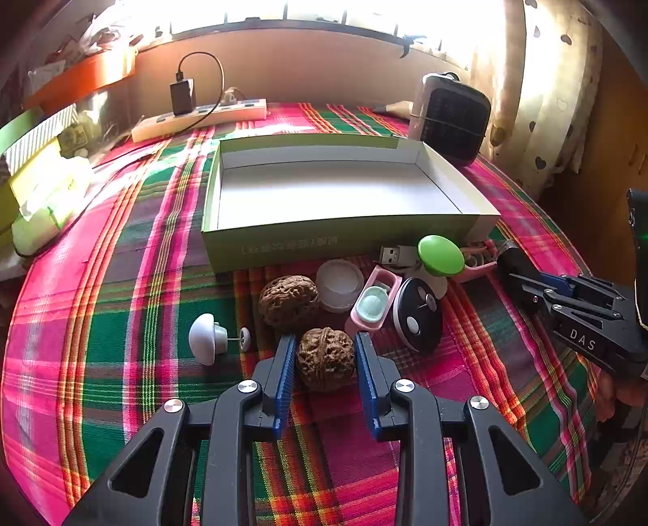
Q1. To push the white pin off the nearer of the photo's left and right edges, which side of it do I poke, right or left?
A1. right

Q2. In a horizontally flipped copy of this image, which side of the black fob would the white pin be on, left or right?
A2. right

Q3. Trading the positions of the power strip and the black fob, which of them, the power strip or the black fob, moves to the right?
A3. the power strip

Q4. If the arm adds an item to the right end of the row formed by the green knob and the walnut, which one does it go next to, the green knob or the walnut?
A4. the green knob

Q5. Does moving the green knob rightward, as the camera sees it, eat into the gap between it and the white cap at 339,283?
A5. no

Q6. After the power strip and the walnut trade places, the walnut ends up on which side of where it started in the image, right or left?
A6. left

